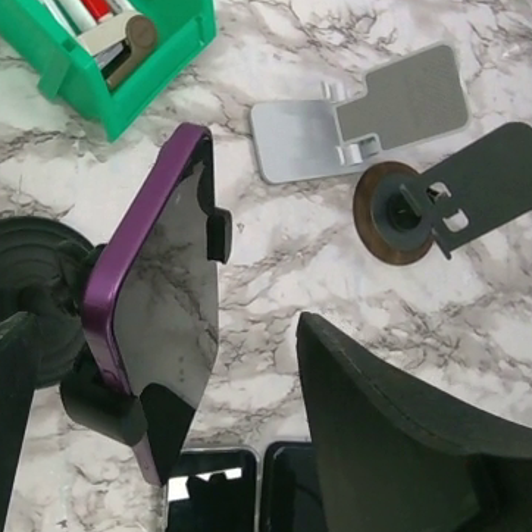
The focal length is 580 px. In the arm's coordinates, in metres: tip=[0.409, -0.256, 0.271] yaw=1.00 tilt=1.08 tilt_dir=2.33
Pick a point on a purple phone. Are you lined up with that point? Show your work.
Purple phone: pixel (152, 290)
Going straight down, the gripper lands at: (153, 326)
Gap right in the picture ≈ -0.004 m
Gap up in the picture ≈ 0.009 m
Picture right, in the arm's axes = (cos(yaw), sin(yaw)) = (cos(1.00), sin(1.00)) = (0.540, 0.841)
Picture up, in the arm's axes = (-sin(yaw), cos(yaw)) = (-0.841, 0.540)
Move = gap right × picture right + gap up × picture up = -0.004 × (0.540, 0.841) + 0.009 × (-0.841, 0.540) = (-0.010, 0.001) m
Target = tip + move = (0.409, -0.256) + (-0.010, 0.001) = (0.399, -0.255) m
Distance to move = √((-0.010)² + 0.001²) = 0.010 m
Lined up (within 0.02 m)? 0.010 < 0.02, so yes
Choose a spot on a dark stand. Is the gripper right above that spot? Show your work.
Dark stand: pixel (504, 175)
Going straight down, the gripper lands at: (153, 326)
Gap right in the picture ≈ 0.322 m
Gap up in the picture ≈ 0.117 m
Picture right, in the arm's axes = (cos(yaw), sin(yaw)) = (cos(1.00), sin(1.00)) = (0.540, 0.841)
Picture up, in the arm's axes = (-sin(yaw), cos(yaw)) = (-0.841, 0.540)
Move = gap right × picture right + gap up × picture up = 0.322 × (0.540, 0.841) + 0.117 × (-0.841, 0.540) = (0.075, 0.334) m
Target = tip + move = (0.409, -0.256) + (0.075, 0.334) = (0.484, 0.078) m
Distance to move = √(0.075² + 0.334²) = 0.342 m
Lined up (within 0.02 m)? 0.342 ≥ 0.02, so no
